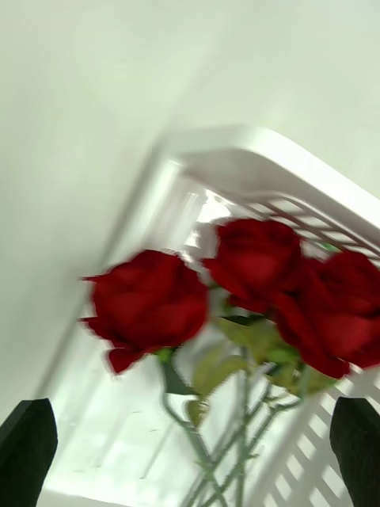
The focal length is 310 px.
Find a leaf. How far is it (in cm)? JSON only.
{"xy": [197, 413], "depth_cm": 27.9}
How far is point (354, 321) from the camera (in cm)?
18.8
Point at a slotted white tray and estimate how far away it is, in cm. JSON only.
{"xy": [122, 440], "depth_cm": 29.8}
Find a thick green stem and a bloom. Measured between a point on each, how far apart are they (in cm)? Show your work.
Thick green stem: pixel (205, 460), depth ≈ 31.1 cm
Bloom: pixel (148, 302), depth ≈ 18.7 cm
Offset across the image ≈ 18.5 cm
Depth offset = 31.1 − 18.7 = 12.4 cm
Total distance = √(offset across the image² + depth offset²) = √(18.5² + 12.4²) = 22.3 cm
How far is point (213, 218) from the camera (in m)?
0.278
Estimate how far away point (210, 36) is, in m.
0.255
